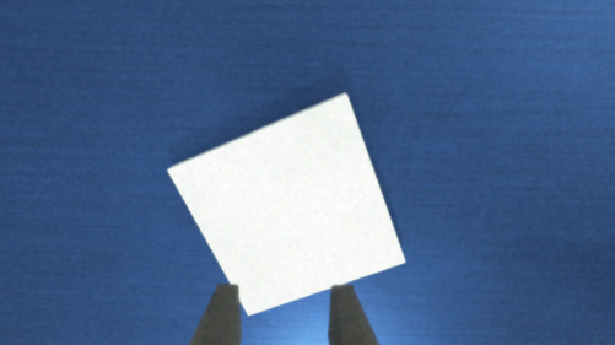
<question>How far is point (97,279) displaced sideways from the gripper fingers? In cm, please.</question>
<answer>left: 9.2 centimeters</answer>
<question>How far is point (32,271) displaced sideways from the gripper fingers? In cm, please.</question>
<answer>left: 12.4 centimeters</answer>
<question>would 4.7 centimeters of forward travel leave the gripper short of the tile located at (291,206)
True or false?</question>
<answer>true</answer>
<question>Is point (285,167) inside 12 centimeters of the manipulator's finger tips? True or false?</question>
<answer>true</answer>
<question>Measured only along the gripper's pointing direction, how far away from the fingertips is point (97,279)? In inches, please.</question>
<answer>approximately 2.9 inches</answer>
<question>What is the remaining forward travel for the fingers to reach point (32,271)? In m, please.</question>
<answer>approximately 0.075 meters</answer>
